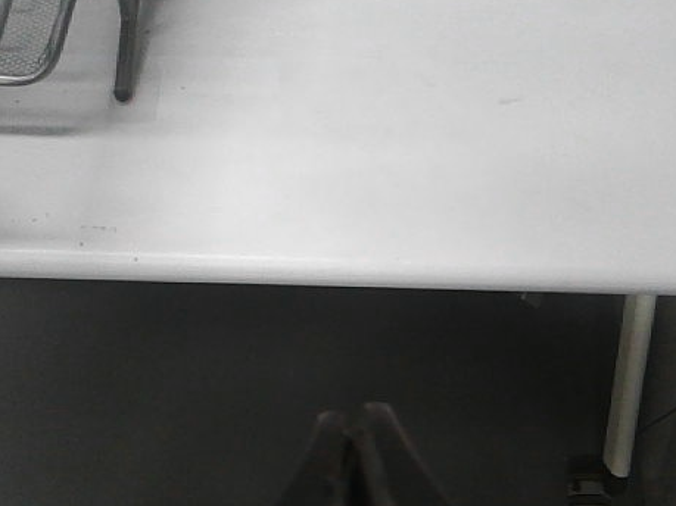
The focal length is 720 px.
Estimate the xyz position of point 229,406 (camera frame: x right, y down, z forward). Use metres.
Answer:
(-0.161, 0.228, 1.069)

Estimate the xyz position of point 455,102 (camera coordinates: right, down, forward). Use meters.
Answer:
(0.076, -0.097, 0.465)

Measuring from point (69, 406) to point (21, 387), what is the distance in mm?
82

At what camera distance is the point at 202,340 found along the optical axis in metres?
1.11

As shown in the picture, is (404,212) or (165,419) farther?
(165,419)

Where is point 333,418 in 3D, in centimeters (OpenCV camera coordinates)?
(-0.1, 2.5, 10.8)

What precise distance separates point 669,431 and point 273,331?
0.57m

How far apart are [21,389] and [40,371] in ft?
0.12

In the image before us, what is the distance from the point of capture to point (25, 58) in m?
0.42

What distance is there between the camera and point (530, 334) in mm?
1112

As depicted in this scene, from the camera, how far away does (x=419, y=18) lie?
0.50 m

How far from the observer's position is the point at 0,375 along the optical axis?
3.605 feet

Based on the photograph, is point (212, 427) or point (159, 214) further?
point (212, 427)

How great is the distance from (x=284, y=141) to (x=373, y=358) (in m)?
0.69

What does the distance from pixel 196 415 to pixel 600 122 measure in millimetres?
783

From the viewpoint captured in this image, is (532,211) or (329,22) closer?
(532,211)

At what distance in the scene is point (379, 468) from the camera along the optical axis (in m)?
0.09

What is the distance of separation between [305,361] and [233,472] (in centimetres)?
19.2

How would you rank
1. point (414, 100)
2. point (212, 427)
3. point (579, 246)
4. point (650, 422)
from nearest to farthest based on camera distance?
point (579, 246), point (414, 100), point (650, 422), point (212, 427)

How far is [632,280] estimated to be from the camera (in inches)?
16.07

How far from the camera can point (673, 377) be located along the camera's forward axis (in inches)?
33.19

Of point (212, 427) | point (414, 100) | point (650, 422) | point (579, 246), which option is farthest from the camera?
point (212, 427)

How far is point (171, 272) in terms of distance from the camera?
1.357 feet
